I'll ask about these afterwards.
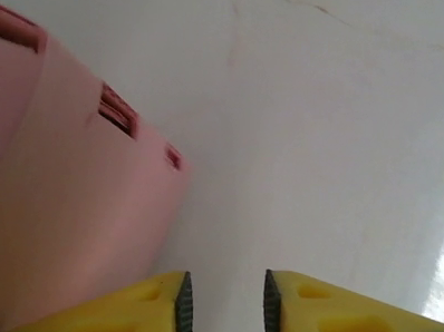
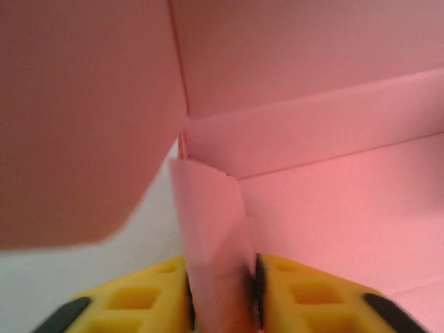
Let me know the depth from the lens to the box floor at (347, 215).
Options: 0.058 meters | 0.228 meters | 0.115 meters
0.115 meters
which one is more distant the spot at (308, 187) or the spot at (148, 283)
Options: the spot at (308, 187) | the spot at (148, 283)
the spot at (308, 187)
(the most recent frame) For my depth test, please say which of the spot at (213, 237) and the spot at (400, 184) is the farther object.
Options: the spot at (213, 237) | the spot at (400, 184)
the spot at (400, 184)
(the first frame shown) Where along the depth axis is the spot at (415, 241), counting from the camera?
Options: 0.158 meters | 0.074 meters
0.158 meters
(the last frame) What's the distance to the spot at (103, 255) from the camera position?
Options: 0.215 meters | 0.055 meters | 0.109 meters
0.109 meters
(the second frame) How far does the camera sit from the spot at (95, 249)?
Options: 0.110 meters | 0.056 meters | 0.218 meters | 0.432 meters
0.110 meters
